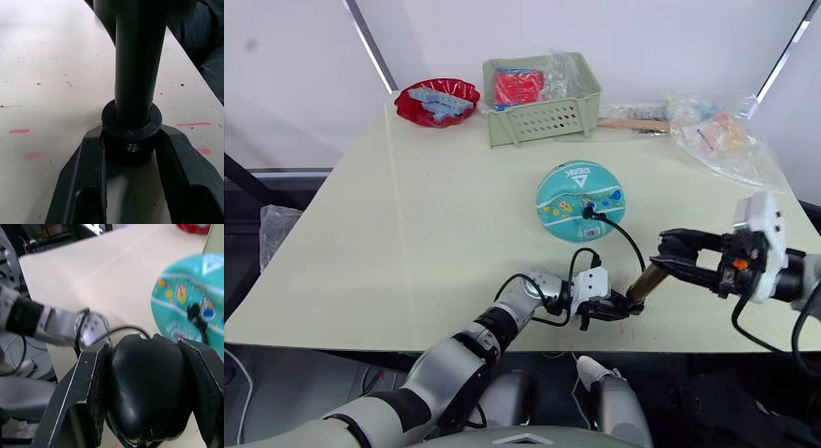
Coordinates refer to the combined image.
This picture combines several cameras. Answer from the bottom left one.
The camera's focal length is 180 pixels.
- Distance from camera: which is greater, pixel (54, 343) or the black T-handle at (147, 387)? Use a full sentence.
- Of pixel (54, 343) and the black T-handle at (147, 387), the more distant from the viewpoint is pixel (54, 343).
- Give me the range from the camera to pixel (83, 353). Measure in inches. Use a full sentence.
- In this image, the depth of pixel (83, 353) is roughly 3.0 inches.
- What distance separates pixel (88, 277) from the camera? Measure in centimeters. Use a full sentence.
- From the viewpoint of this photo, pixel (88, 277) is 54.2 centimeters away.
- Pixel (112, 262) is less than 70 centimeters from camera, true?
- Yes
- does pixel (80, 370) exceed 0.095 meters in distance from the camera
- No
